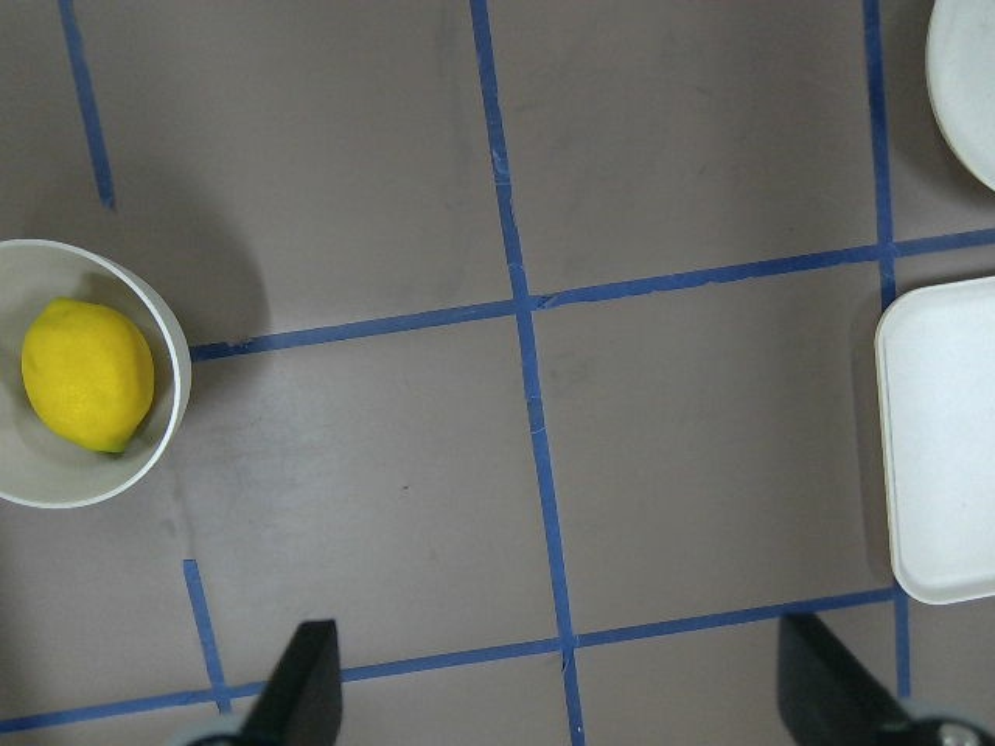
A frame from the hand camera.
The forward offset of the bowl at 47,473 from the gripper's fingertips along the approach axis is 0.267 metres.
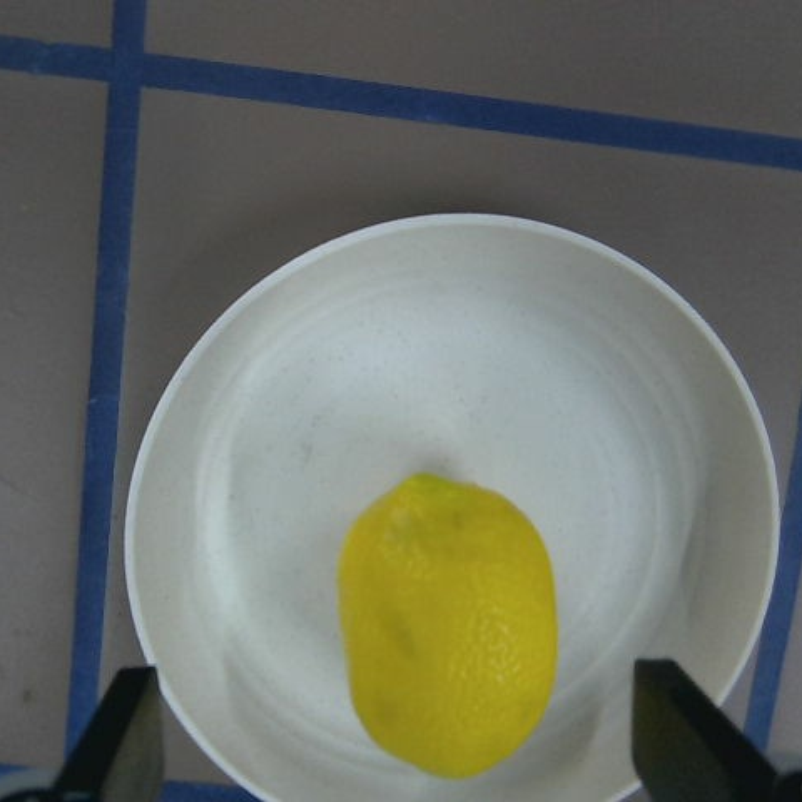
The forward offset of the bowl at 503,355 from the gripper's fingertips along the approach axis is 0.096 metres.
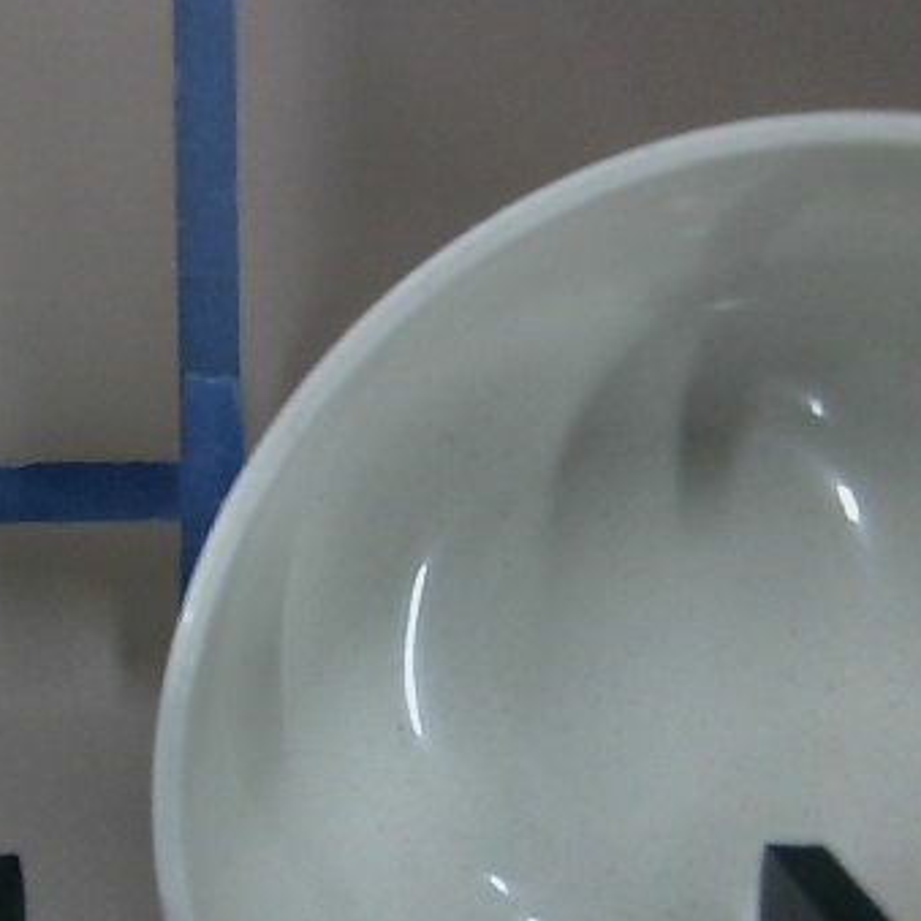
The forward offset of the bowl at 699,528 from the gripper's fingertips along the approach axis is 0.044 metres.
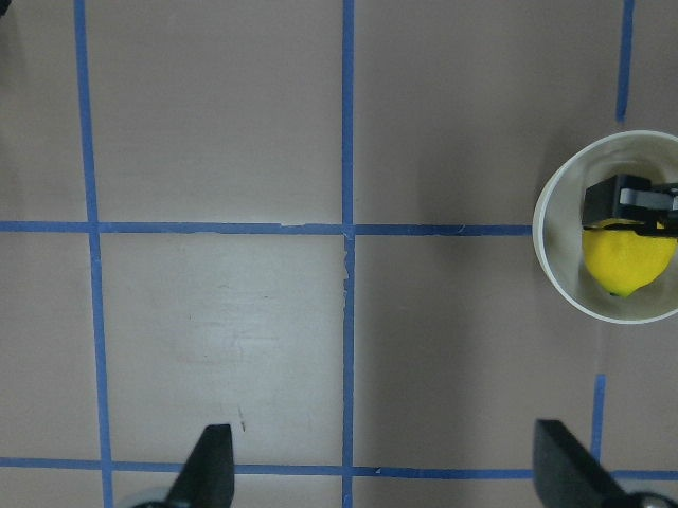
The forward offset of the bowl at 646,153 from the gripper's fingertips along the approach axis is 0.267 metres.
